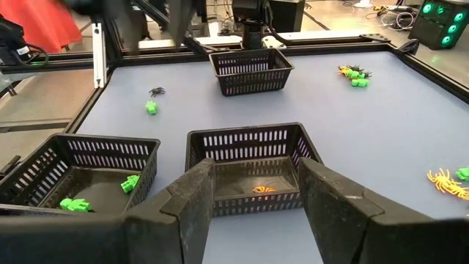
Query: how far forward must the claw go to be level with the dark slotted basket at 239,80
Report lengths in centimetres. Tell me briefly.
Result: About 36 cm along the axis.
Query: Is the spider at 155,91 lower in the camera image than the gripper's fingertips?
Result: No.
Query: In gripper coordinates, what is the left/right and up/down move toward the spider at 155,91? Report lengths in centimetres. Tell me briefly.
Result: The gripper should go 18 cm left and 4 cm down.
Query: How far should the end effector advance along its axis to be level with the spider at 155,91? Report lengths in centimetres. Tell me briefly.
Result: It's 40 cm.
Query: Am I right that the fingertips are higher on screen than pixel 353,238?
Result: Yes.
